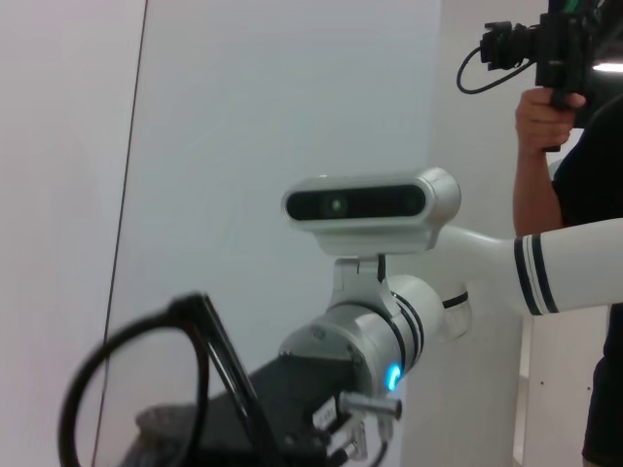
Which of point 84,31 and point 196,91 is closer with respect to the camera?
point 84,31

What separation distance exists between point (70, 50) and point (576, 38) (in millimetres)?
541

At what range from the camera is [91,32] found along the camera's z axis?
0.601 m

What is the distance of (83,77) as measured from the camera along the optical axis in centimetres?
59.7

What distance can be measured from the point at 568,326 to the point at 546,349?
9.3cm

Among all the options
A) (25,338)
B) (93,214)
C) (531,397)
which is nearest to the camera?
(25,338)

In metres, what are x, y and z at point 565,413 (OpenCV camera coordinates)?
(0.731, 0.500, 1.685)

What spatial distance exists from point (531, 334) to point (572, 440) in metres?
0.306

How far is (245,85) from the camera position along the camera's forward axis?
731 mm

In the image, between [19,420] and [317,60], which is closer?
[19,420]

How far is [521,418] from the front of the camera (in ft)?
5.616

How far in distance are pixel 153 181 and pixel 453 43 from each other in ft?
4.030

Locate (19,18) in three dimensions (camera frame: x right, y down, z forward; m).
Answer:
(-0.236, -0.181, 0.497)

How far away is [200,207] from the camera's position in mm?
715

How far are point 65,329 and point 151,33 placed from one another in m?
0.359

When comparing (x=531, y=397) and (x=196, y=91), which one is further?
(x=531, y=397)

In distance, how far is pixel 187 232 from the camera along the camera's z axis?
0.711 meters

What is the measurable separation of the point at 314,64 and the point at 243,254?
0.823 ft

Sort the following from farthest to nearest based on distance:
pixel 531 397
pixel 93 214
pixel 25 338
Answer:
pixel 531 397
pixel 93 214
pixel 25 338

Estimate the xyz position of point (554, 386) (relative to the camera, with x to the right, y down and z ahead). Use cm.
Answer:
(70.9, 42.8, 170.3)

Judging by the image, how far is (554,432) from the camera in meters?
1.681

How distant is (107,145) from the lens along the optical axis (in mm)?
658

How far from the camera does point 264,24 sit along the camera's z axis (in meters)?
0.738
